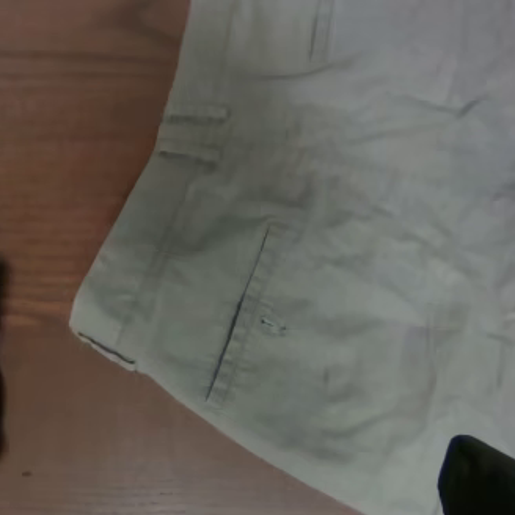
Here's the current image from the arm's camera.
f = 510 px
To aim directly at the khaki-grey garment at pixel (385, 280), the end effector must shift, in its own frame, down.
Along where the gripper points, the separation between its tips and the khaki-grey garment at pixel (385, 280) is 0.264m.
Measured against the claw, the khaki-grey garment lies right.
